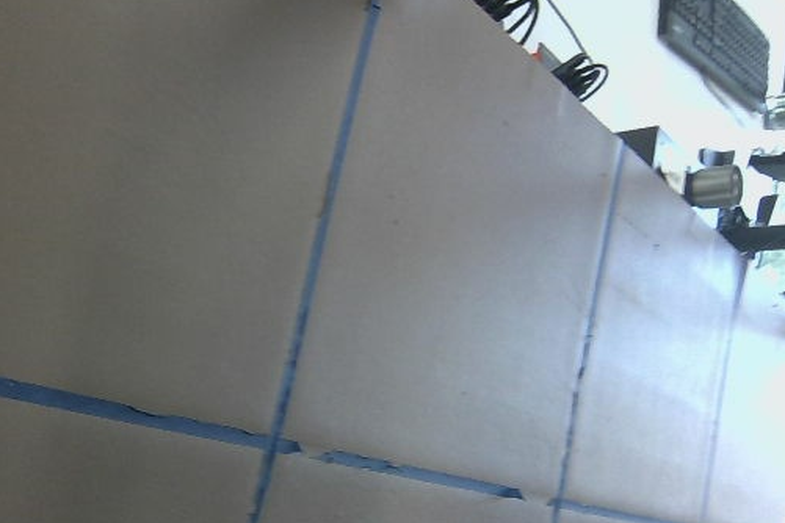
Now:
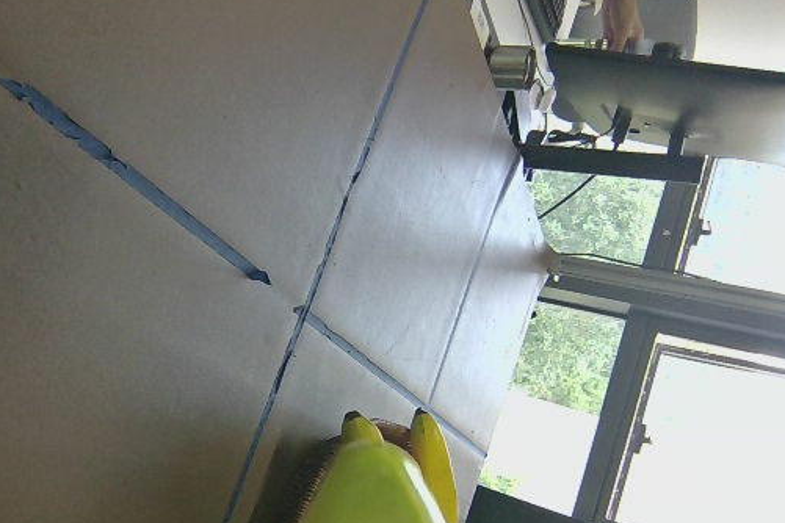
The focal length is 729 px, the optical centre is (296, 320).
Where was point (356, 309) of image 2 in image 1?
[605, 476]
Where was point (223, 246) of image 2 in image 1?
[480, 484]
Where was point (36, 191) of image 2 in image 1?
[348, 513]
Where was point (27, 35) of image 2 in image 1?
[328, 421]
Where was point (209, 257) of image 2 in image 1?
[471, 498]
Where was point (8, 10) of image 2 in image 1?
[315, 412]
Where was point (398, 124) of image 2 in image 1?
[611, 309]
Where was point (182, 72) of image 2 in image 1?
[427, 381]
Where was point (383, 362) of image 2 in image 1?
[642, 509]
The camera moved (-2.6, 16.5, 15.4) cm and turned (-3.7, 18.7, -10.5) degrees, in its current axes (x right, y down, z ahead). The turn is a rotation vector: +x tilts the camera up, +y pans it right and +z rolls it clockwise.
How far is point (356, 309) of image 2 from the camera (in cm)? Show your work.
In image 1: (605, 476)
Lens distortion: small
With the camera's turn undone = (605, 476) rotated by (3.7, -18.7, 10.5) degrees = (324, 446)
Shift in y = 446 − 309 = 137 px
Pixels from centre = 446 − 320 = 126 px
Depth = (focal length × move down − pixels from centre × move ahead) / shift = (729 × 16.5 − 126 × 15.4) / 137 = (12028.5 − 1940.4) / 137 = 10088.1 / 137 = 73.6 cm
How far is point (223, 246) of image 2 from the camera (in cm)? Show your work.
In image 1: (480, 484)
Lens distortion: small
With the camera's turn undone = (480, 484) rotated by (3.7, -18.7, 10.5) degrees = (211, 440)
Shift in y = 440 − 246 = 194 px
Pixels from centre = 440 − 320 = 120 px
Depth = (focal length × move down − pixels from centre × move ahead) / shift = (729 × 16.5 − 120 × 15.4) / 194 = (12028.5 − 1848) / 194 = 10180.5 / 194 = 52.5 cm
